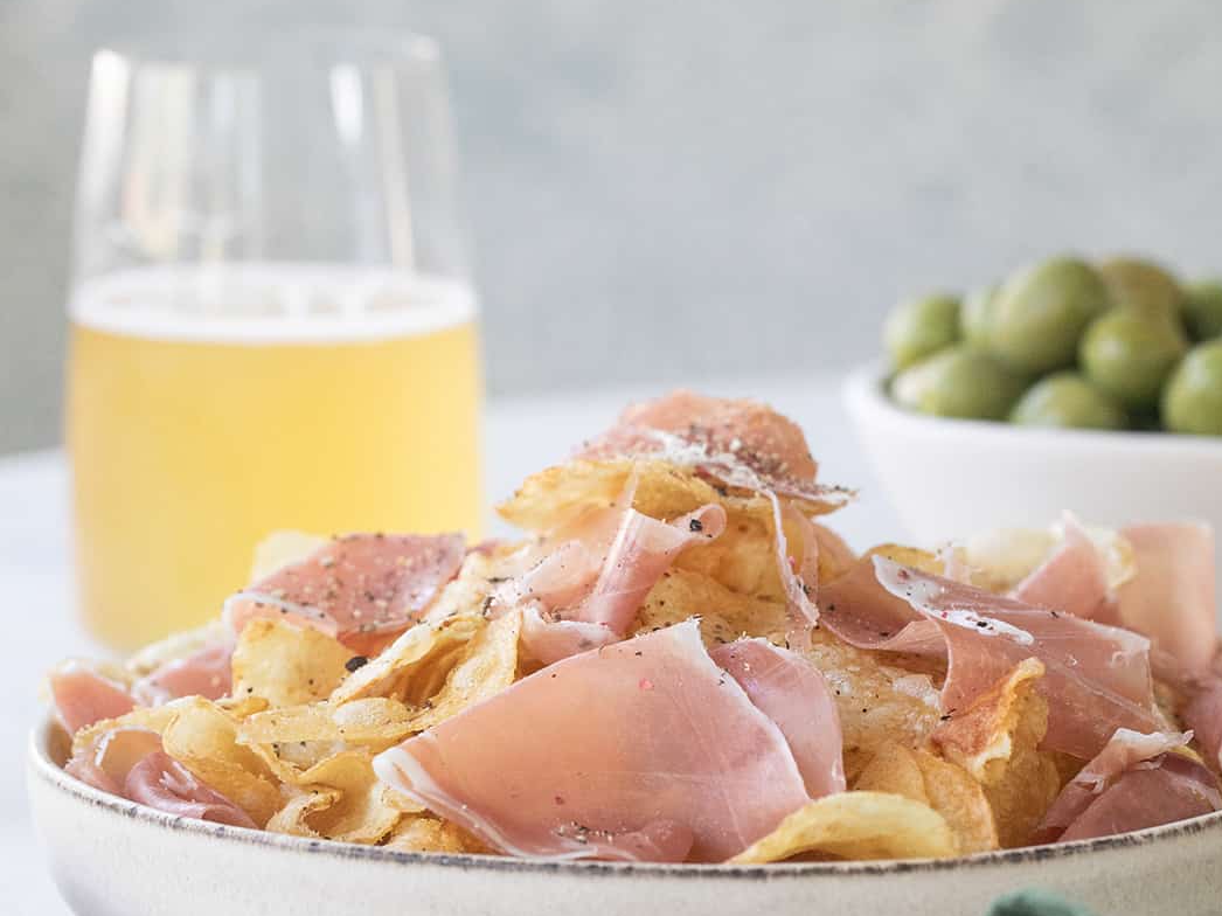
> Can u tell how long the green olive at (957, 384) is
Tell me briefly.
About 3.0 cm, I think.
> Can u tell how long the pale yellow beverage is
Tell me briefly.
About 9.6 cm, I think.
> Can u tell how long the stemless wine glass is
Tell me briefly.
About 13.4 cm, I think.
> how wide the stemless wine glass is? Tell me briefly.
roughly 9.1 cm
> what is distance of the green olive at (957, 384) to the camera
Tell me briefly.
Maybe 84.8 cm.
